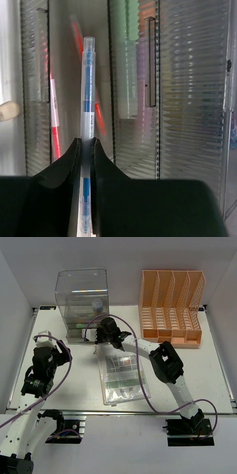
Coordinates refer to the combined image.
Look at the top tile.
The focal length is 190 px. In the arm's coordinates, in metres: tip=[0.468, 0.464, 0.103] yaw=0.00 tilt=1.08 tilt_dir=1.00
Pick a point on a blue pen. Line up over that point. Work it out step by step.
Blue pen: pixel (88, 89)
Going straight down, the gripper lands at: (87, 142)
Error right in the picture ~ -0.003 m
Error up in the picture ~ 0.041 m
Picture right, in the arm's axes = (cos(yaw), sin(yaw)) = (cos(0.00), sin(0.00)) = (1.000, 0.000)
Picture up, in the arm's axes = (-sin(yaw), cos(yaw)) = (0.000, 1.000)
Move = error right * picture right + error up * picture up = -0.003 * (1.000, 0.000) + 0.041 * (0.000, 1.000) = (-0.003, 0.041) m
Goal = tip + move = (0.468, 0.464) + (-0.003, 0.041) = (0.465, 0.505) m
Distance to move = sqrt((-0.003)**2 + 0.041**2) = 0.041 m
Lined up before the move (within 0.02 m)? 0.041 >= 0.02, so no
